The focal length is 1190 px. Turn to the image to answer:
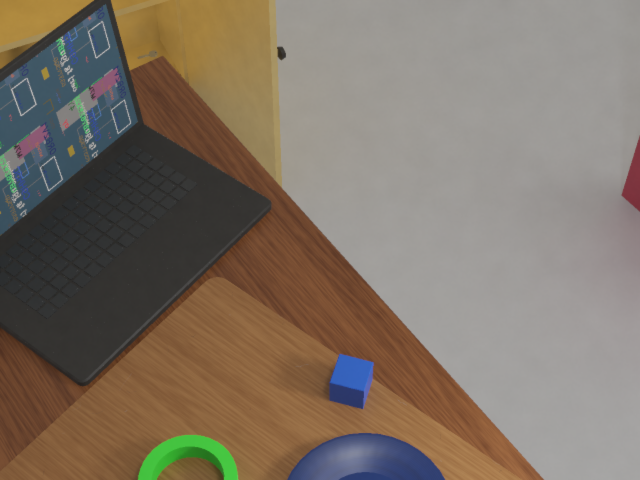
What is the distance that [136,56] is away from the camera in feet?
9.570

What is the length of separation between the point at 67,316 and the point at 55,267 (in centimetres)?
7.5

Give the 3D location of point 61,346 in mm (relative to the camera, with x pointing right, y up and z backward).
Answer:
(-295, -122, -1360)

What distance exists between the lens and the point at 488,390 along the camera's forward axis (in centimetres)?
234.6

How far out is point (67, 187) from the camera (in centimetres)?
151.0

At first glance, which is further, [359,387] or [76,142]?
[76,142]

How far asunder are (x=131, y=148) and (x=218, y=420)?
0.418 metres

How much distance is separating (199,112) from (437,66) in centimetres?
140.9

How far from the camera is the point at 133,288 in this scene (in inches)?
55.57

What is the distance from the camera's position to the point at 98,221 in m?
1.475

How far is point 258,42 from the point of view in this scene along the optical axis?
2321mm

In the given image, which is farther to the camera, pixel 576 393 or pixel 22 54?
pixel 576 393

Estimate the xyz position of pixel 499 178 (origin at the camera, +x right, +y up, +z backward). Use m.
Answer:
(0.406, 0.139, -2.693)

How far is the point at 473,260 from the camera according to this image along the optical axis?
8.357 ft

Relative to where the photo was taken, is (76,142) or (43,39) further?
(76,142)

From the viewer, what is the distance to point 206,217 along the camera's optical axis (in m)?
1.480

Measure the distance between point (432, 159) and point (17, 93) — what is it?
1483 mm
